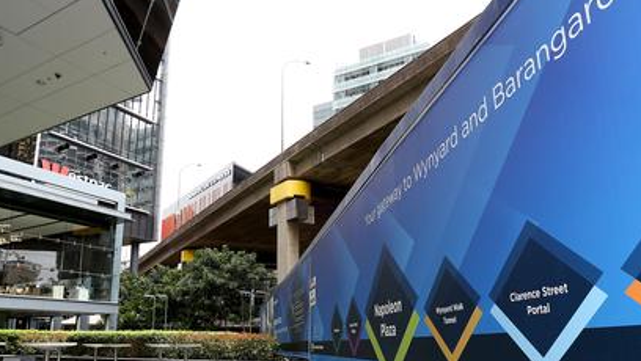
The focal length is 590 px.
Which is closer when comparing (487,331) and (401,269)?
(487,331)

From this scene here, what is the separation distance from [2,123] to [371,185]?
7962 mm

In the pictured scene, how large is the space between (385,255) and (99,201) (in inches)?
1070

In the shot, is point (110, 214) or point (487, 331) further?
point (110, 214)

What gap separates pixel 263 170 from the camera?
99.5 ft

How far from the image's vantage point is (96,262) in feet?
92.6

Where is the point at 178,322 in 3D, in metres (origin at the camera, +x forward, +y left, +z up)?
(31.75, 7.72, -7.70)

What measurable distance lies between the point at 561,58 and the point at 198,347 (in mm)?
13007

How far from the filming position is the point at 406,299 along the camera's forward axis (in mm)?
5545

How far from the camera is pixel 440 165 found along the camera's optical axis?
4.72 metres

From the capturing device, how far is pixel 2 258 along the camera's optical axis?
23.7 m

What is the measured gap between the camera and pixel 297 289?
14456 mm

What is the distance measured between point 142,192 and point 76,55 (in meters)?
59.0

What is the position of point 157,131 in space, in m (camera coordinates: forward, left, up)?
(69.91, 19.50, 5.91)

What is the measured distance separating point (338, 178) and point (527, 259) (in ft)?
80.7

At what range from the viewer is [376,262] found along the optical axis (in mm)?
6942

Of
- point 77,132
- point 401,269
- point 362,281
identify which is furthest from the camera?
point 77,132

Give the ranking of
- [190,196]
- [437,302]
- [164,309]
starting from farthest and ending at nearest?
[190,196] > [164,309] > [437,302]

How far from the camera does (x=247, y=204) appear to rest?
34146 mm

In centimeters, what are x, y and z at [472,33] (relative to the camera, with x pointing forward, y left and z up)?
(427, -109, 106)

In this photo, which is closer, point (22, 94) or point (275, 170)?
point (22, 94)

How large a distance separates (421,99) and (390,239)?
1628 millimetres

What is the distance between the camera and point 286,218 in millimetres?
27811
